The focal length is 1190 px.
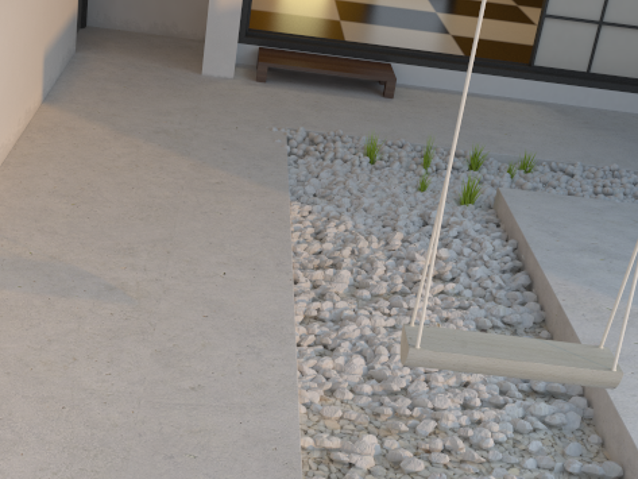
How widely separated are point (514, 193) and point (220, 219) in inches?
49.4

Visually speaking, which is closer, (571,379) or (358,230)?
(571,379)

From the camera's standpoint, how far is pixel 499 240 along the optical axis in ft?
14.4

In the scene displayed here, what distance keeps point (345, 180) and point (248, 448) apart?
2290 millimetres

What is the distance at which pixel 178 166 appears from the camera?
472 cm

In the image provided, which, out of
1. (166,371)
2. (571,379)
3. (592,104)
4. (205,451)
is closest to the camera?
(571,379)

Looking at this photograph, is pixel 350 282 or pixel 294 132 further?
pixel 294 132

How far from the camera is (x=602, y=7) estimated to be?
21.7 feet

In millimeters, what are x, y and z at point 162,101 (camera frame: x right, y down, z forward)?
(-721, -625, 5579)

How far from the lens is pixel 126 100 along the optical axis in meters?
5.52

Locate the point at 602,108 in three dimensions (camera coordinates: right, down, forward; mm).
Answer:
(1518, -687, 6682)

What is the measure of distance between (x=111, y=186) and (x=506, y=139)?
2179mm

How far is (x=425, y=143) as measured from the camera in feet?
18.2

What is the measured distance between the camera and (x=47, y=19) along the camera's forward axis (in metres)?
5.24

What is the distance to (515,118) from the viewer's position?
6.22 m

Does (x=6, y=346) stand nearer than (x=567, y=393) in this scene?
Yes

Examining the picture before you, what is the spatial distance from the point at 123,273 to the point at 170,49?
316 cm

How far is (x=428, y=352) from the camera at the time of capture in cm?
252

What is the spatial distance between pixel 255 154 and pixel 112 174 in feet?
2.37

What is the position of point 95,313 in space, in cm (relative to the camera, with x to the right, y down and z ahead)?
(-64, 21, 336)

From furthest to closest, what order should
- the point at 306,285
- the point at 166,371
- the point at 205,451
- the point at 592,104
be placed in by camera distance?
1. the point at 592,104
2. the point at 306,285
3. the point at 166,371
4. the point at 205,451

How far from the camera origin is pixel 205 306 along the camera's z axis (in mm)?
3512

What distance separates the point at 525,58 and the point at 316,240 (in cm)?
316
